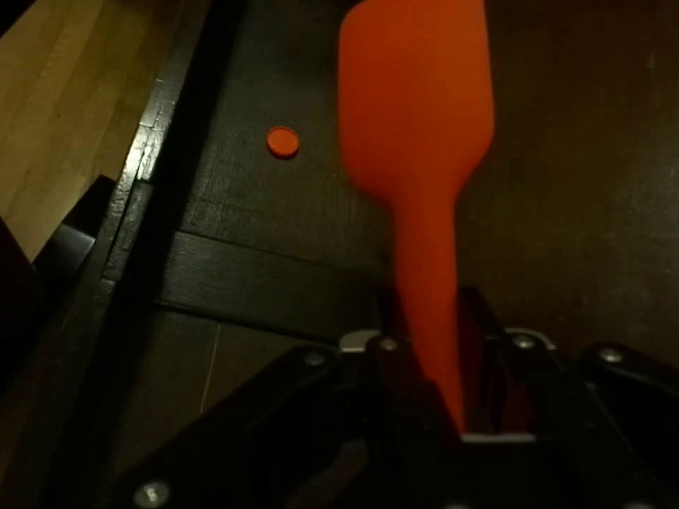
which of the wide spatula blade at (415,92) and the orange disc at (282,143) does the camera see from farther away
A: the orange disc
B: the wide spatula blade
A
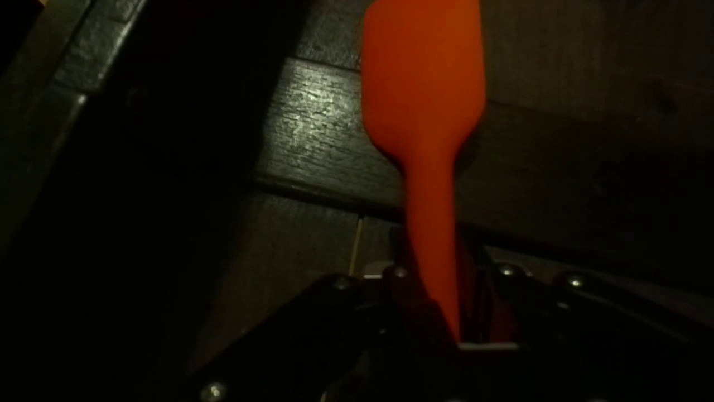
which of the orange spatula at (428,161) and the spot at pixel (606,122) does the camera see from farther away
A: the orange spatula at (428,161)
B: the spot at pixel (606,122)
B
